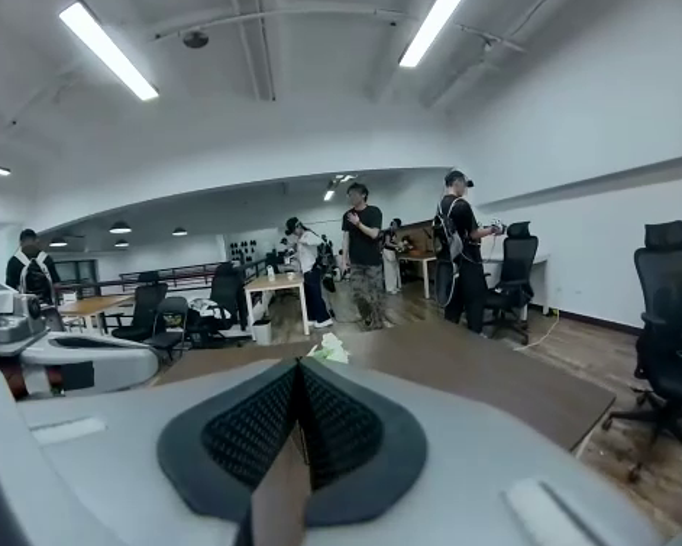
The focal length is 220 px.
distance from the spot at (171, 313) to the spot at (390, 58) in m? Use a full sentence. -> A string stretched from the spot at (171, 313) to the spot at (390, 58) would measure 4.12 m.
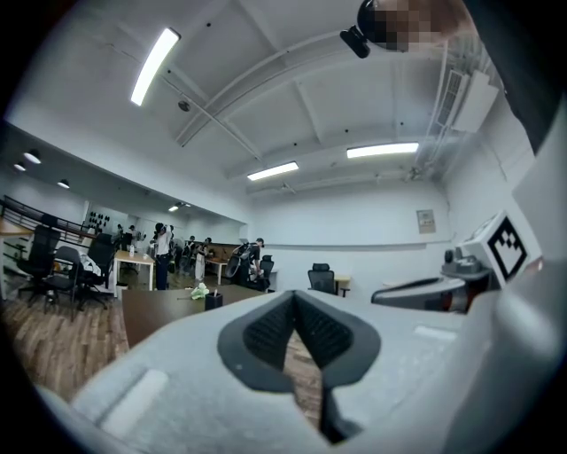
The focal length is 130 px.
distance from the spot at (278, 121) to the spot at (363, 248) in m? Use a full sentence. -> A string stretched from the spot at (278, 121) to the spot at (363, 248) would measure 3.44 m.
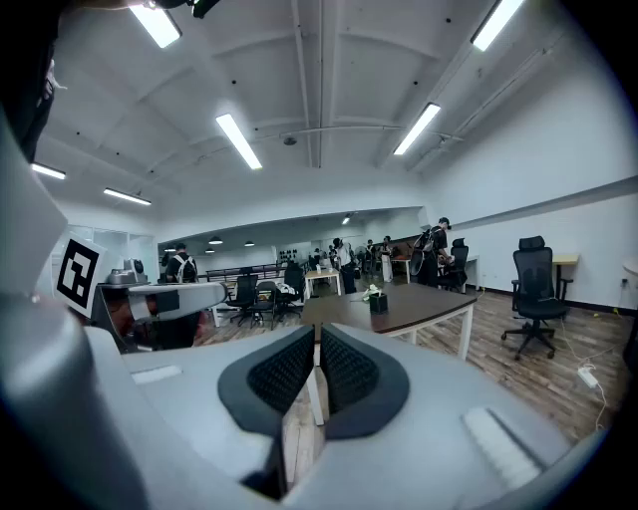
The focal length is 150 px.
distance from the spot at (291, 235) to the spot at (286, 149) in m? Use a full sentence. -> A string stretched from the spot at (291, 235) to the spot at (286, 149) would measure 2.92 m.
